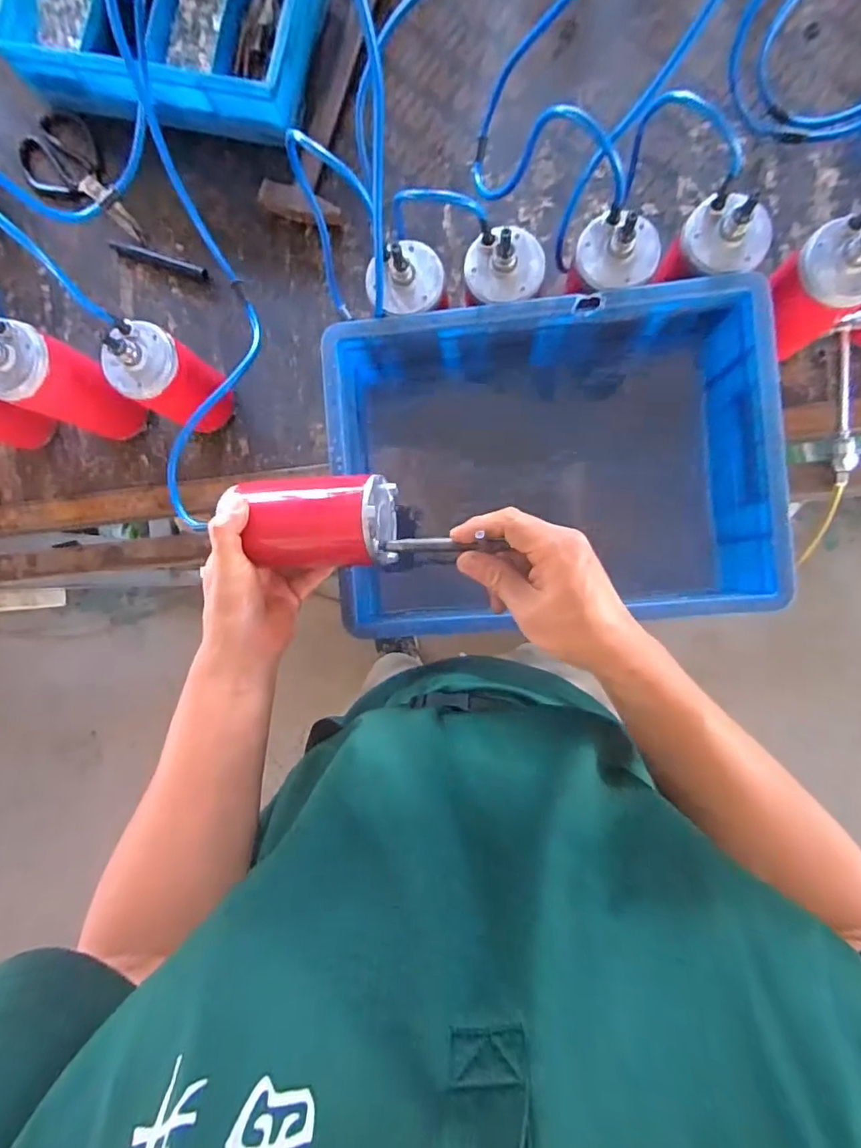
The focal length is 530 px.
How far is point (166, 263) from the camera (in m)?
0.660
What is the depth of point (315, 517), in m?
0.420
